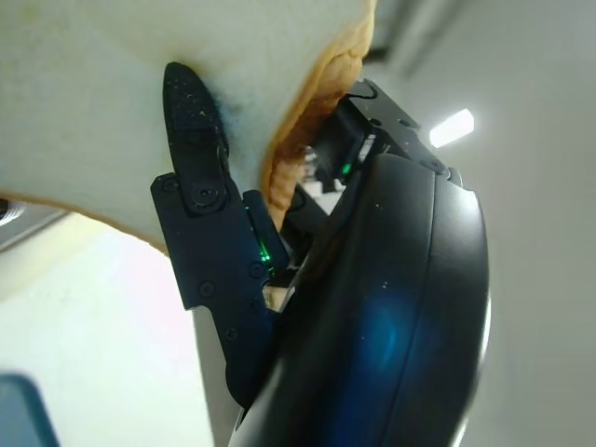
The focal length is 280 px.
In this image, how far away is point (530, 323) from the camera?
3.13 meters

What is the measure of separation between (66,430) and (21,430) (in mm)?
49

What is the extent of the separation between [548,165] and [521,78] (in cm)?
92.6

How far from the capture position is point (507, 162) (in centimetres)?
312.3

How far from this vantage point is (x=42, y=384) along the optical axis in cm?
25.0

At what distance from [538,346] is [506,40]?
335.1 cm

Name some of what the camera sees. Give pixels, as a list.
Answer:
- toast (140,101)

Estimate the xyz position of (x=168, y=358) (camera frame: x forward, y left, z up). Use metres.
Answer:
(0.432, 0.186, -0.217)

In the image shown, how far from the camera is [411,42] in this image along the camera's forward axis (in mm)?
3726

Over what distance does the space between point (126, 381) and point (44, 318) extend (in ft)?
0.47

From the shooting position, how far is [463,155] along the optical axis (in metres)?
3.58

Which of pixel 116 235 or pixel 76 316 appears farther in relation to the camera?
pixel 116 235

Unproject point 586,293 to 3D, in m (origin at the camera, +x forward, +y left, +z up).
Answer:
(2.667, -2.946, -0.743)

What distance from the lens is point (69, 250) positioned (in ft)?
0.97

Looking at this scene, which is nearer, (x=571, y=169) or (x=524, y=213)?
(x=571, y=169)

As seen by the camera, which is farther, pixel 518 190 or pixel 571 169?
pixel 518 190

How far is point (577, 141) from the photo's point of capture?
2.49 meters

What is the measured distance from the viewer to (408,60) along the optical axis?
12.670 feet
